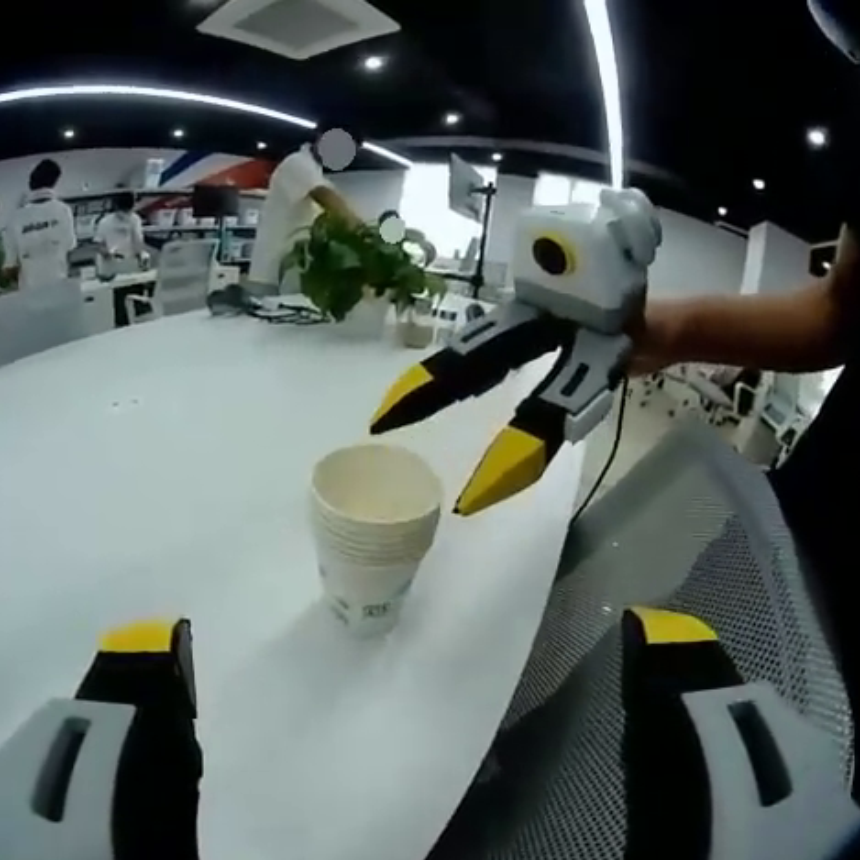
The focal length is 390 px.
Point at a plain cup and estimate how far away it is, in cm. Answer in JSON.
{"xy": [373, 490], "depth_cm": 23.4}
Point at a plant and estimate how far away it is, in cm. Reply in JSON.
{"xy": [345, 264], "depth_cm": 75.8}
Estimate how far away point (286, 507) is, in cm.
34.9
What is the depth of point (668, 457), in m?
0.297
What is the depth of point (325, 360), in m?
0.741
